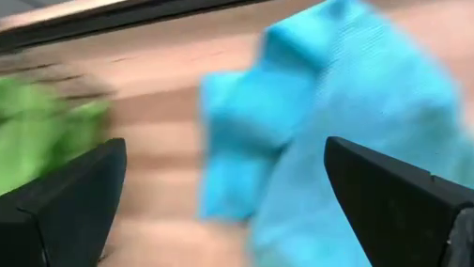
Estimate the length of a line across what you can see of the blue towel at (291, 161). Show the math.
True size ≈ 19.2 cm
Endpoints: (200, 214), (446, 74)
Size in pixels = √((446 - 200)² + (214 - 74)²) = 283 px
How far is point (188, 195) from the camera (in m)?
0.269
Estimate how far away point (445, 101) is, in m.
0.170
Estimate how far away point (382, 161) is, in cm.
8.3
